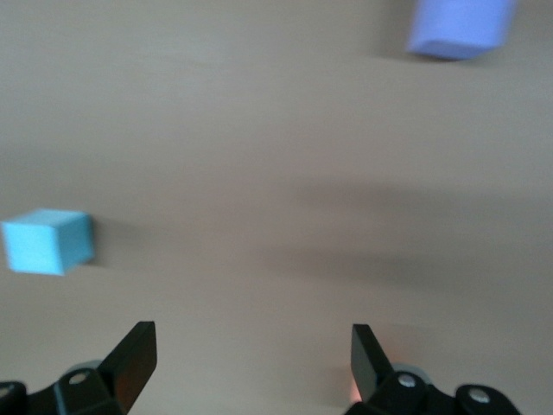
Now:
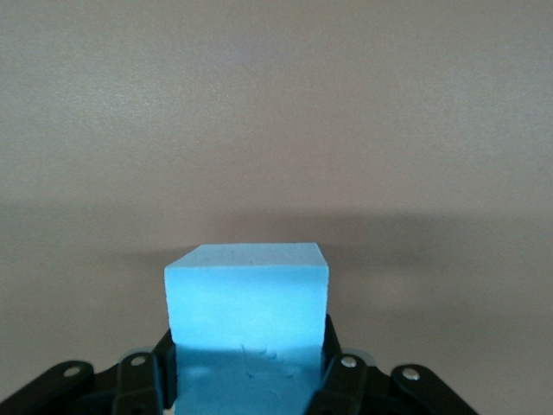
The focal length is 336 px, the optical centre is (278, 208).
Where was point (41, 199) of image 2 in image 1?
[319, 194]
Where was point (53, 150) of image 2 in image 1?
[328, 173]
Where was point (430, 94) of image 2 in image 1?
[503, 158]
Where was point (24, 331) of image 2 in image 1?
[303, 250]
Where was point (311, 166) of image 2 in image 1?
[442, 187]
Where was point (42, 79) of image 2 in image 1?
[328, 143]
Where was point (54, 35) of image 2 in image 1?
[336, 125]
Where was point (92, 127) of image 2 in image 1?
[347, 164]
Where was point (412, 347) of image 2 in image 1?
[477, 271]
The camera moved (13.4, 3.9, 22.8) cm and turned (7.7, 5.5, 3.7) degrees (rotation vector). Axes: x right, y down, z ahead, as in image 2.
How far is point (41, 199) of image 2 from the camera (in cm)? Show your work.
Match in image 1: (319, 194)
Lens distortion: small
With the camera's turn undone = (319, 194) rotated by (-7.7, -5.5, -3.7) degrees = (287, 238)
Parallax in x = 287 − 41 = 246 px
Pixels from centre = 287 − 278 = 9 px
Depth = (focal length × move right − pixels from centre × move ahead) ÷ parallax = (336 × 13.4 − 9 × 22.8) ÷ 246 = (4502.4 − 205.2) ÷ 246 = 4297.2 ÷ 246 = 17.5 cm
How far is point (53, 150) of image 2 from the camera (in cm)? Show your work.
Match in image 1: (328, 173)
Lens distortion: small
With the camera's turn undone = (328, 173) rotated by (-7.7, -5.5, -3.7) degrees = (294, 216)
Parallax in x = 294 − 53 = 241 px
Pixels from centre = 294 − 278 = 16 px
Depth = (focal length × move right − pixels from centre × move ahead) ÷ parallax = (336 × 13.4 − 16 × 22.8) ÷ 241 = (4502.4 − 364.8) ÷ 241 = 4137.6 ÷ 241 = 17.2 cm
